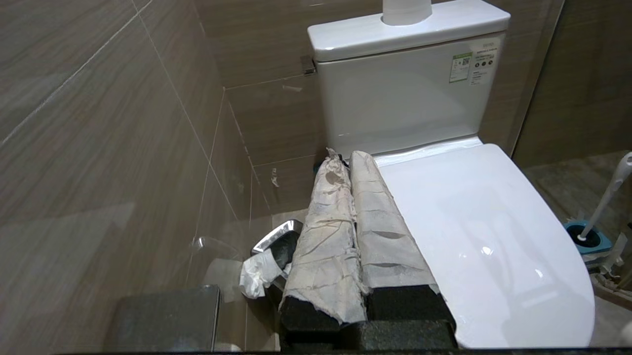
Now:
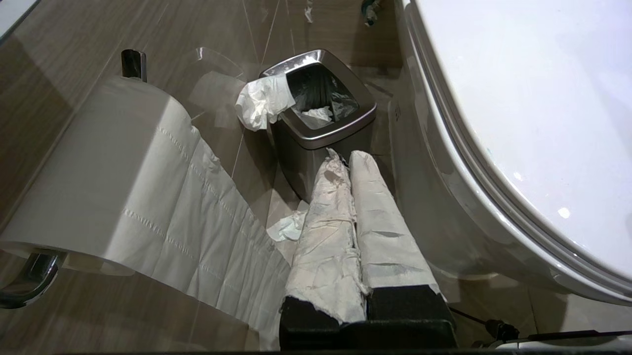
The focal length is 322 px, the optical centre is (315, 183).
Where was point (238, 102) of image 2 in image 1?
[240, 282]
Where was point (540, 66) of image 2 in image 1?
[430, 225]
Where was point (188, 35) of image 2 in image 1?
[209, 264]
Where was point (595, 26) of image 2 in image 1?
[456, 189]
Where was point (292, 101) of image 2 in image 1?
[279, 270]
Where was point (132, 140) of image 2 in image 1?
out of view
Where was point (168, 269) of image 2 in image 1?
out of view
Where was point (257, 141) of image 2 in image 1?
[257, 300]
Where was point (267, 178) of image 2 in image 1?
[269, 325]
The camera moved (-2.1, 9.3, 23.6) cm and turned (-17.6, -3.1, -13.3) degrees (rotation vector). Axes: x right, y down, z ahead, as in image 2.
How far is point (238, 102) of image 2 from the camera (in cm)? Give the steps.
In image 1: (240, 282)
Lens distortion: small
With the camera's turn undone = (240, 282) rotated by (17.6, 3.1, 13.3) degrees = (252, 164)
Disparity in y = 164 - 102 = 62 px
Pixels from centre = 164 - 183 = -19 px
Depth = (focal length · move down - pixels from centre · move ahead) / disparity = (322 · 9.3 - (-19) · 23.6) / 62 = (2994.6 - (-448.4)) / 62 = 3443 / 62 = 55.5 cm
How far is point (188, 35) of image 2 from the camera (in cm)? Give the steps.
In image 1: (209, 264)
Lens distortion: small
With the camera's turn undone = (209, 264) rotated by (17.6, 3.1, 13.3) degrees = (226, 140)
Disparity in y = 140 - 35 = 105 px
Pixels from centre = 140 - 183 = -43 px
Depth = (focal length · move down - pixels from centre · move ahead) / disparity = (322 · 9.3 - (-43) · 23.6) / 105 = (2994.6 - (-1014.8)) / 105 = 4009.4 / 105 = 38.2 cm
